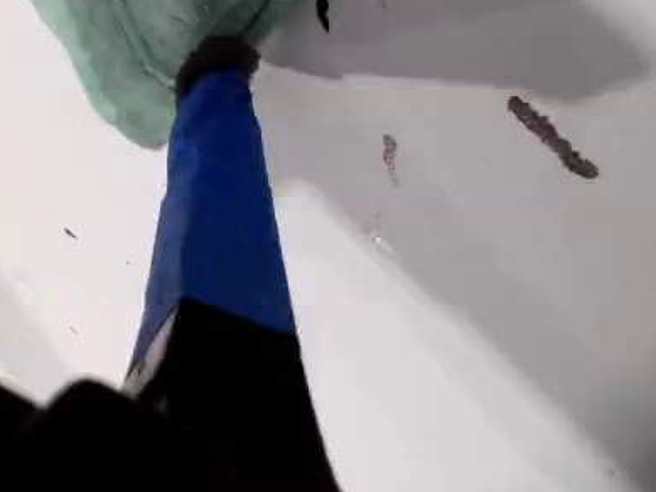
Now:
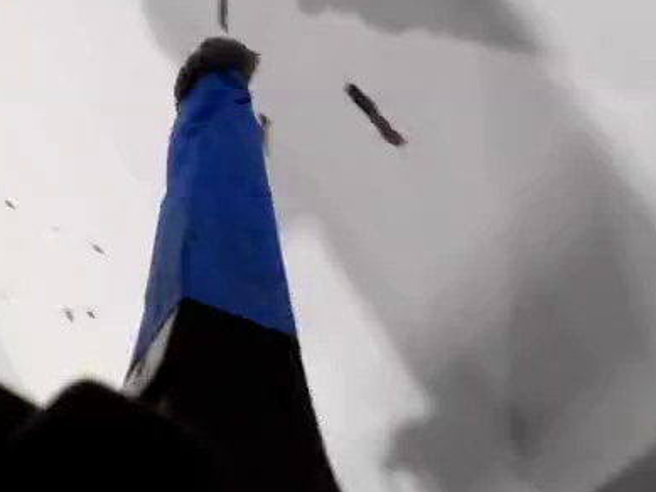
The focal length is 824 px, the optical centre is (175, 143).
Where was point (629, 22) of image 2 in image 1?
out of view
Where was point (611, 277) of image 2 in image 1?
out of view
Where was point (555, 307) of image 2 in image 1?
out of view
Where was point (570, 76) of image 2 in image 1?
out of view
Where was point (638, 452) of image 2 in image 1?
out of view
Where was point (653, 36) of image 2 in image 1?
out of view
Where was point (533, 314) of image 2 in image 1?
out of view
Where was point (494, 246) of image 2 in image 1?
out of view
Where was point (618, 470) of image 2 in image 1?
out of view
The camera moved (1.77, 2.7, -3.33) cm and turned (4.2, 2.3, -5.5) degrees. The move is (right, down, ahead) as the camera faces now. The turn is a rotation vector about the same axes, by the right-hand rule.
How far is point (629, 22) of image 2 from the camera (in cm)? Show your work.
Same point in image 1: out of view, so can't triangulate
Estimated depth ≈ 15.0 cm
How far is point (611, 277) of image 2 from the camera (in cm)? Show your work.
Same point in image 1: out of view, so can't triangulate
Estimated depth ≈ 16.7 cm
